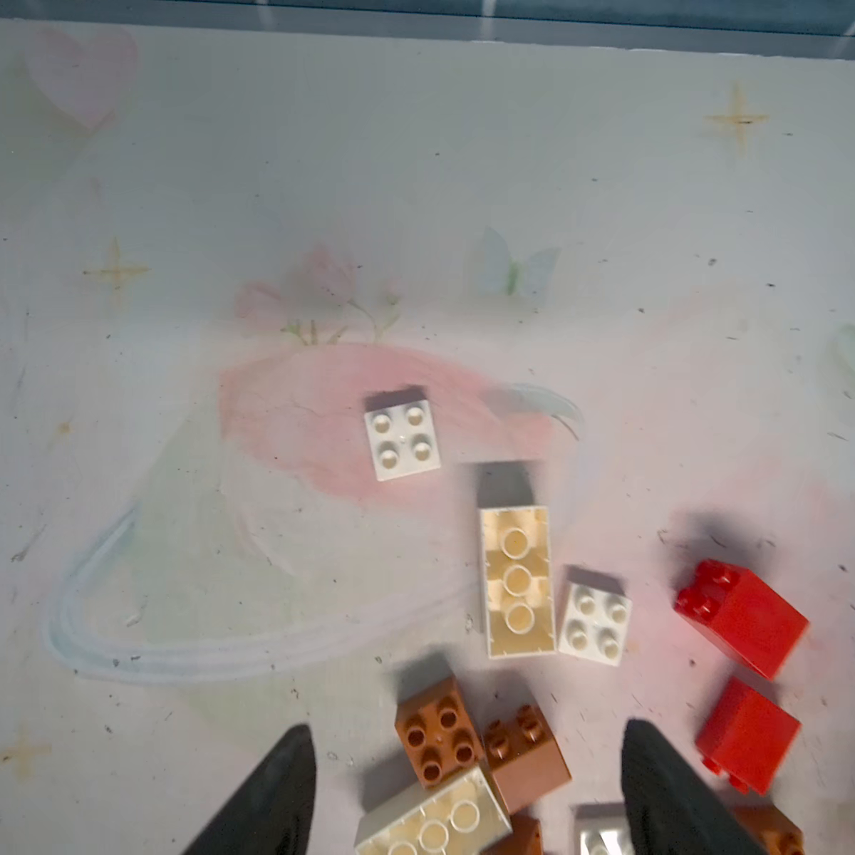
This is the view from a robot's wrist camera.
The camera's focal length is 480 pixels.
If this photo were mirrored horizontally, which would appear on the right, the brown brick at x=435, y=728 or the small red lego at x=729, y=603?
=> the brown brick
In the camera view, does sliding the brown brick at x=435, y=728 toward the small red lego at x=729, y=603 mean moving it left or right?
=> right
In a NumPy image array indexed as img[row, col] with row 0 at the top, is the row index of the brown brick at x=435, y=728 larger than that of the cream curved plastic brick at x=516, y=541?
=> yes
